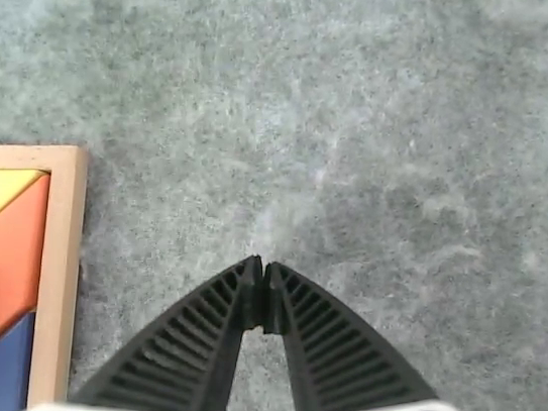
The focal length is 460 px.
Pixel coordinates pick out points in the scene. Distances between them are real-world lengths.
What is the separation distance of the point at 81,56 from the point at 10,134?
0.04 meters

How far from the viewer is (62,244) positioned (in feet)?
0.56

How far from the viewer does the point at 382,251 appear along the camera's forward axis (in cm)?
16.6

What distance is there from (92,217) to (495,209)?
151mm

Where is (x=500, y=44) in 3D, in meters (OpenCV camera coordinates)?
(0.084, -0.060, 0.169)

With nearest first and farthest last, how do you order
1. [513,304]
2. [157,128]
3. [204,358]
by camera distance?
[204,358], [513,304], [157,128]

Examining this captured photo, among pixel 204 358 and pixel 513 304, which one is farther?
pixel 513 304

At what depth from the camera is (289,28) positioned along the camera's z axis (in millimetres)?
180

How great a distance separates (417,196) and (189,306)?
0.319 feet

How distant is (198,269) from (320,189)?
55 millimetres

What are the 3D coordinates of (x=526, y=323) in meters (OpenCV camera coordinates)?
(0.087, 0.041, 0.157)

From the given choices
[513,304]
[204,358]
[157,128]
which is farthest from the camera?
[157,128]

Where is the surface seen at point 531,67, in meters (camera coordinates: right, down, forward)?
(0.095, -0.051, 0.167)

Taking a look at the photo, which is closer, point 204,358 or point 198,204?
point 204,358

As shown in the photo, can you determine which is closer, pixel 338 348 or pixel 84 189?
pixel 338 348

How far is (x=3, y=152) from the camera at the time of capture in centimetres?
18.2

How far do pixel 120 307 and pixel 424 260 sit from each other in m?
0.11

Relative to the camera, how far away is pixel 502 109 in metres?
0.17

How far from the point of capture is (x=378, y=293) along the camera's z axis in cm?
16.4

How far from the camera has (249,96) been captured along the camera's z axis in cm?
17.8

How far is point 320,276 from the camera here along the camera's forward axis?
16.8cm

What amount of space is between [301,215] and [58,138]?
0.337ft

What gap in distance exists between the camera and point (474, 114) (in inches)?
6.58
